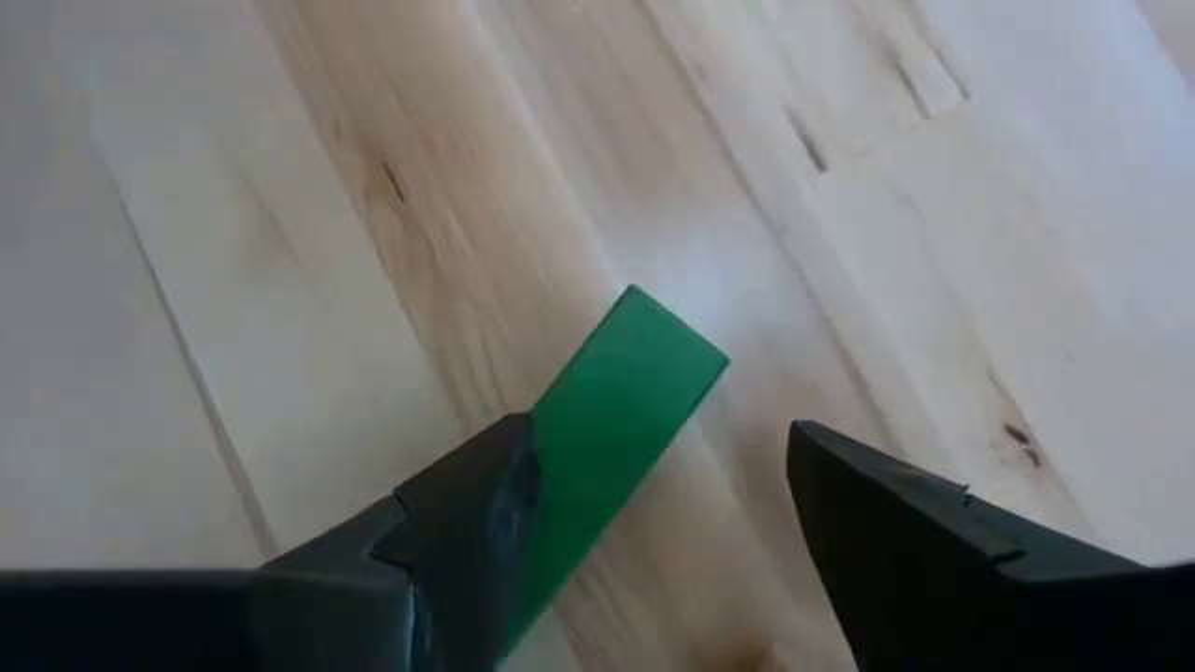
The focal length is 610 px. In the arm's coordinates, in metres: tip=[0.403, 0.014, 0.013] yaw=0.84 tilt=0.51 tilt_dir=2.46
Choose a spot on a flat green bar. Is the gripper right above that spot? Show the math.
Flat green bar: at (607, 420)
Where the gripper would land: (669, 441)
Gap right in the image ≈ -0.011 m
Gap up in the image ≈ 0.003 m
Image right, in the arm's axes = (cos(yaw), sin(yaw)) = (cos(0.84), sin(0.84)) = (0.667, 0.745)
Image up, in the arm's axes = (-sin(yaw), cos(yaw)) = (-0.745, 0.667)
Move = gap right × image right + gap up × image up = -0.011 × (0.667, 0.745) + 0.003 × (-0.745, 0.667) = (-0.010, -0.006) m
New position = tip + move = (0.403, 0.014) + (-0.010, -0.006) = (0.393, 0.008) m
Distance to move = √((-0.010)² + (-0.006)²) = 0.012 m
Lined up (within 0.02 m)? 0.012 < 0.02, so yes
